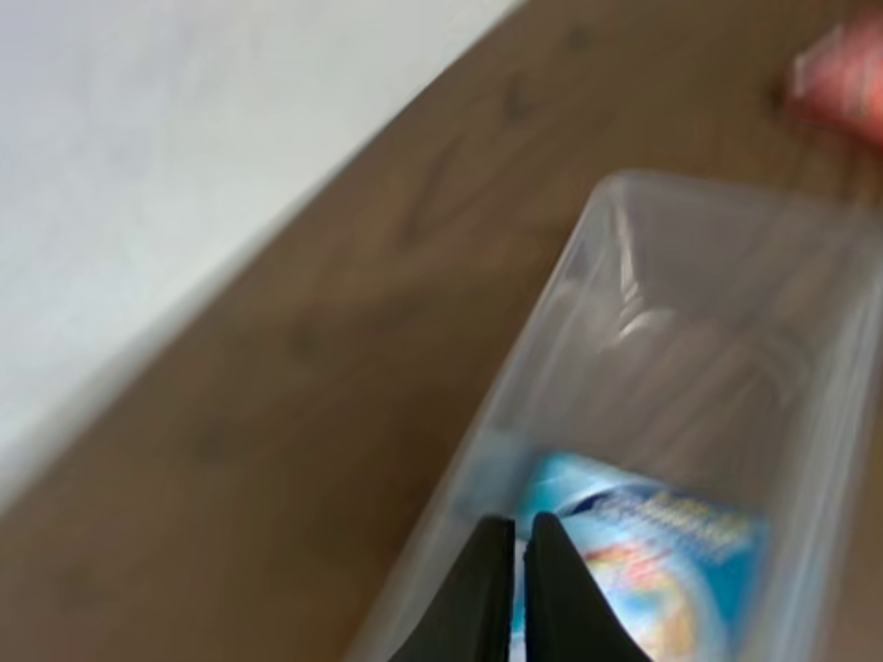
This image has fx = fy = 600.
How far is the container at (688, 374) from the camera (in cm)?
31.5
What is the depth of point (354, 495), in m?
0.339
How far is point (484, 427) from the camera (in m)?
0.346
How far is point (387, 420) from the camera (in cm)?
35.8
